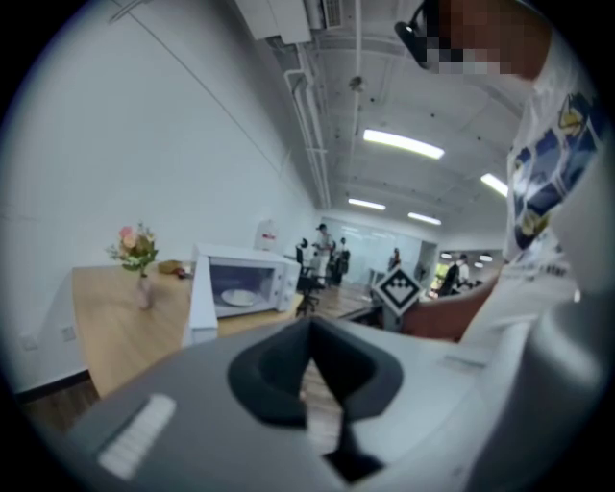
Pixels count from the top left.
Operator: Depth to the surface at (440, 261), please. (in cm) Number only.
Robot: 458
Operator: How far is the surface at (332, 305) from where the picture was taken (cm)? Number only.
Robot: 274
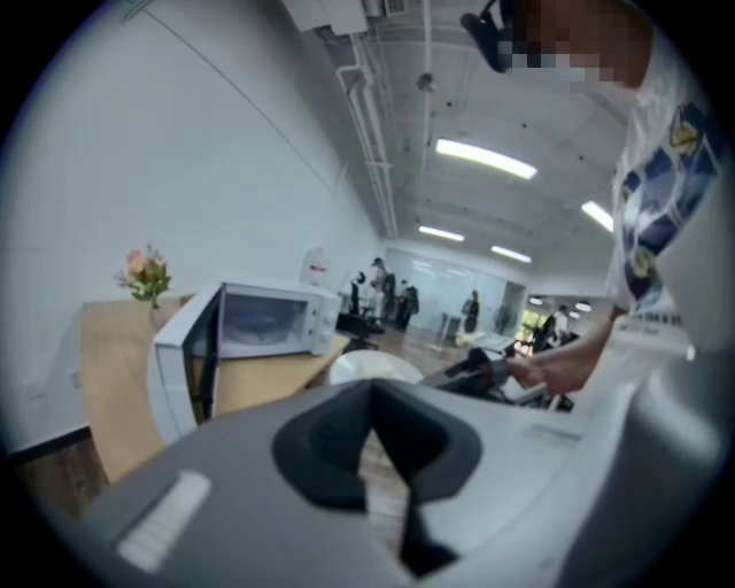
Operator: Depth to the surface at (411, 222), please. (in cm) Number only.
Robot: 531
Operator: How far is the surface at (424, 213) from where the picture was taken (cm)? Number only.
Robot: 457
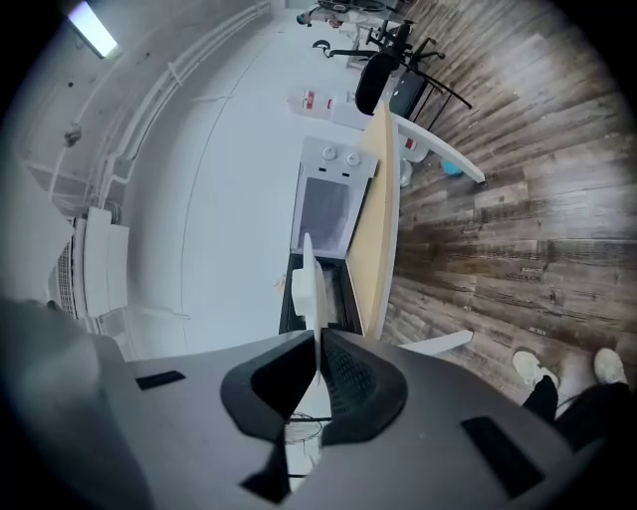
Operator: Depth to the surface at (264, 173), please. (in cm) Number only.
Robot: 127
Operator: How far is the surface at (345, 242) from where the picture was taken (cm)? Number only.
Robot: 59
